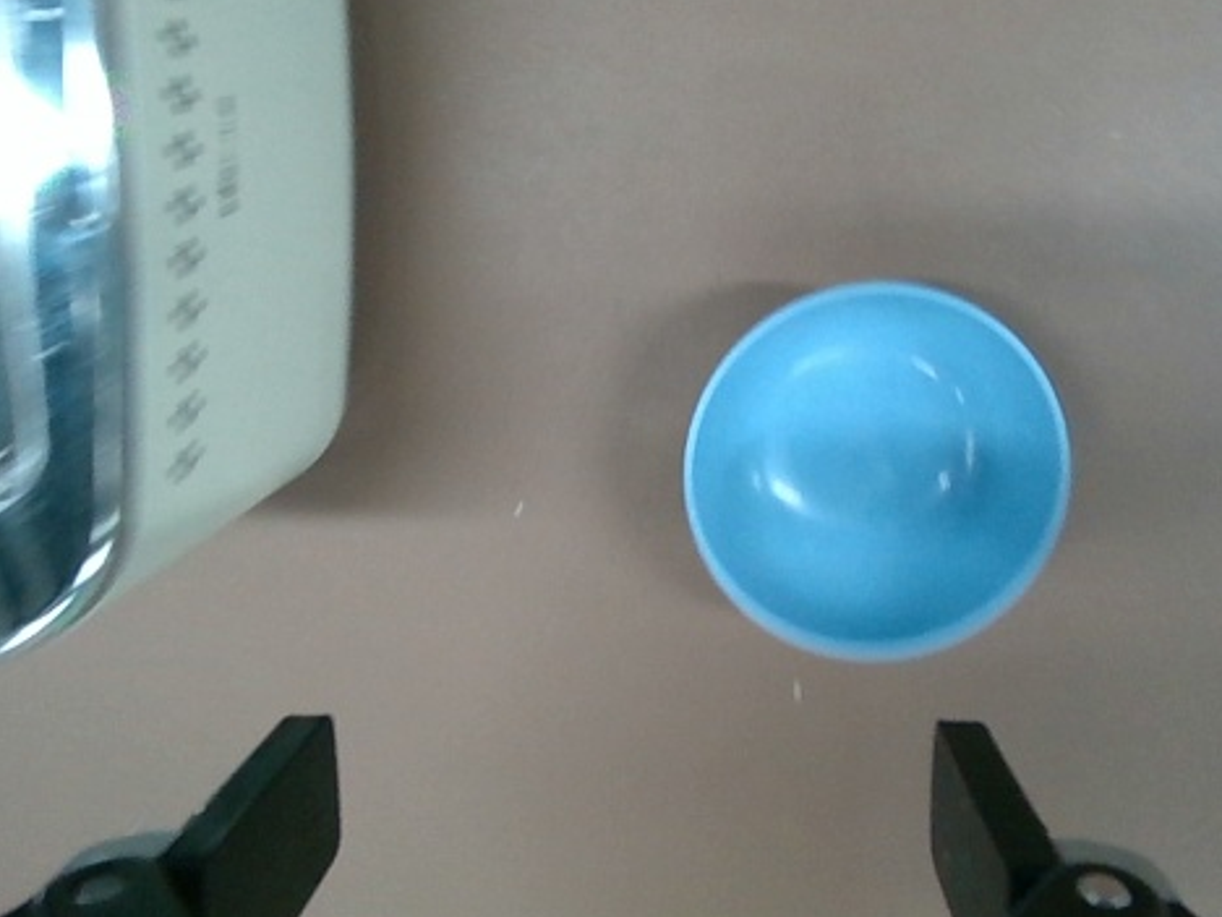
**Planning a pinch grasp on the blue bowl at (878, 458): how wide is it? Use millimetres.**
137 mm.

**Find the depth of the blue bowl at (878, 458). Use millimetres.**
391 mm.

